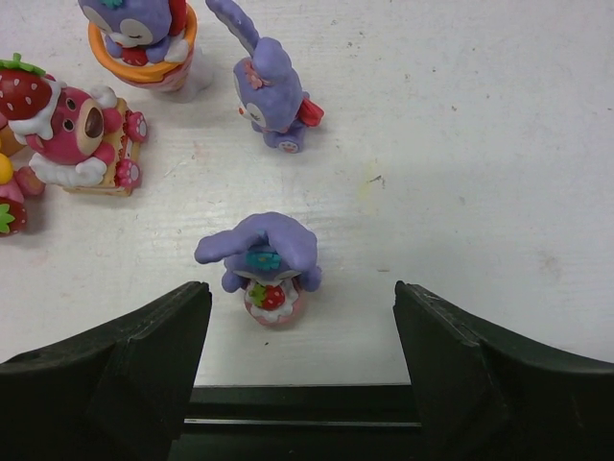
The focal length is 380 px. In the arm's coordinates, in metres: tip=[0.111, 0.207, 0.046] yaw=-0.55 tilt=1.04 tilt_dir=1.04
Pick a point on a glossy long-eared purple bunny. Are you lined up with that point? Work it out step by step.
Glossy long-eared purple bunny: pixel (261, 257)
Going straight down, the gripper lands at: (297, 276)
Error right in the image ≈ -0.013 m
Error up in the image ≈ 0.006 m
Image right, in the arm's axes = (cos(yaw), sin(yaw)) = (cos(-0.55), sin(-0.55)) = (0.853, -0.523)
Image up, in the arm's axes = (-sin(yaw), cos(yaw)) = (0.523, 0.853)
Move = error right · image right + error up · image up = -0.013 · (0.853, -0.523) + 0.006 · (0.523, 0.853) = (-0.008, 0.012) m
Target = tip + move = (0.111, 0.207) + (-0.008, 0.012) = (0.103, 0.219) m
Distance to move = √((-0.008)² + 0.012²) = 0.014 m
Lined up (within 0.02 m)? 0.014 < 0.02, so yes
